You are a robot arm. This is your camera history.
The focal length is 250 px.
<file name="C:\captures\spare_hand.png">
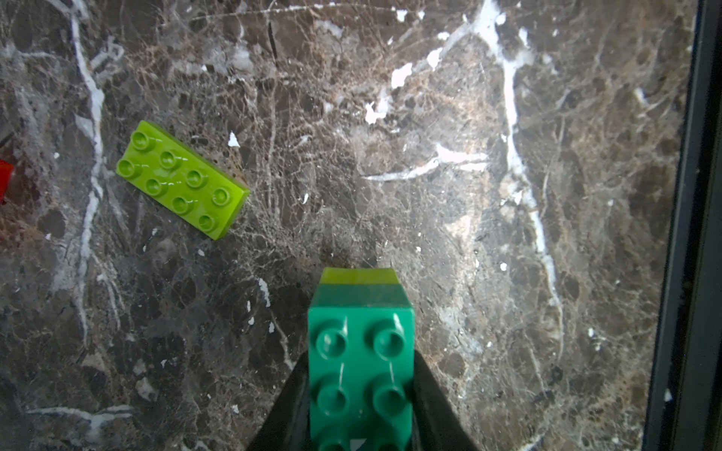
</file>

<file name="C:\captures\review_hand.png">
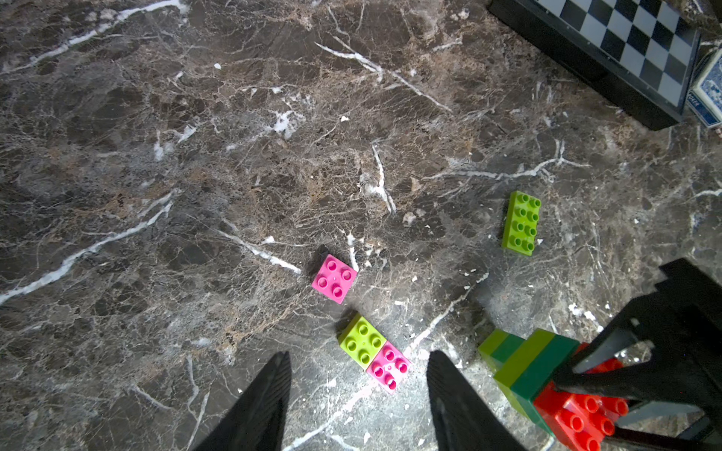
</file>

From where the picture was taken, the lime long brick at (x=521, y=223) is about 279 mm away.
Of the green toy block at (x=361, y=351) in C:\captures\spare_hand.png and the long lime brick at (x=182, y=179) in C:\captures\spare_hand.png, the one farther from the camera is the long lime brick.
